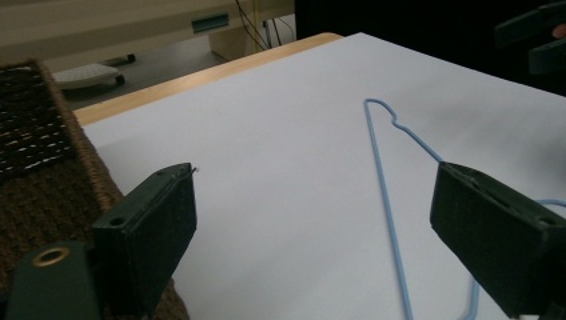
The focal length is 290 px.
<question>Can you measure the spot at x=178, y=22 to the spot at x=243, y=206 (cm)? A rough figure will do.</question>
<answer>Around 138 cm</answer>
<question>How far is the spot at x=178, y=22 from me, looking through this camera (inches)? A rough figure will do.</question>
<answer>Around 54 in</answer>
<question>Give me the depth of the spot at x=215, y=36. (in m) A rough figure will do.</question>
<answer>Around 1.96 m</answer>
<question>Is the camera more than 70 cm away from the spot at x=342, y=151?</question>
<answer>No</answer>
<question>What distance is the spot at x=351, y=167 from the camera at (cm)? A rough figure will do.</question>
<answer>Around 34 cm</answer>
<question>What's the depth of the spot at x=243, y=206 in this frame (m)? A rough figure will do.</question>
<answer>Around 0.30 m</answer>
